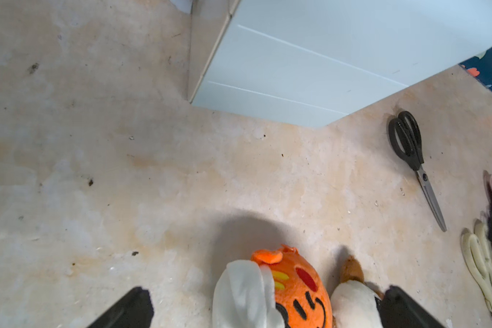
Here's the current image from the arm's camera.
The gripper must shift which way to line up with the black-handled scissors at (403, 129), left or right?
right
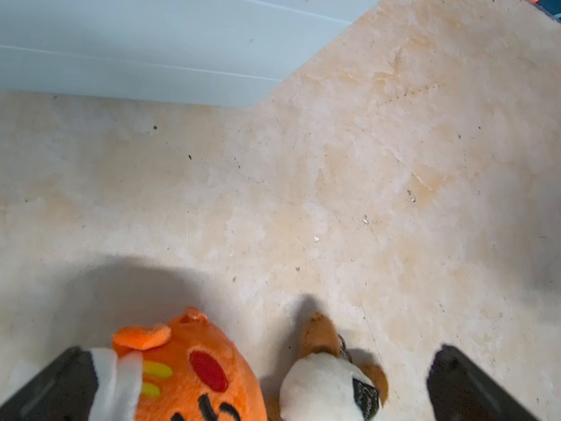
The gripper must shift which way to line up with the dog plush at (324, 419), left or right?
right
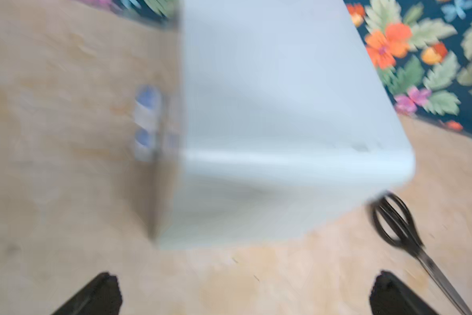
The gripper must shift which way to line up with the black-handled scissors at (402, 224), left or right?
right
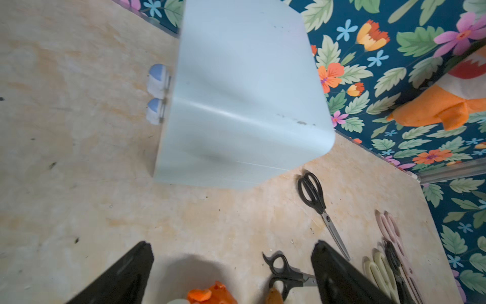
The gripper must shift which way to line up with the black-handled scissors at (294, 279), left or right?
right
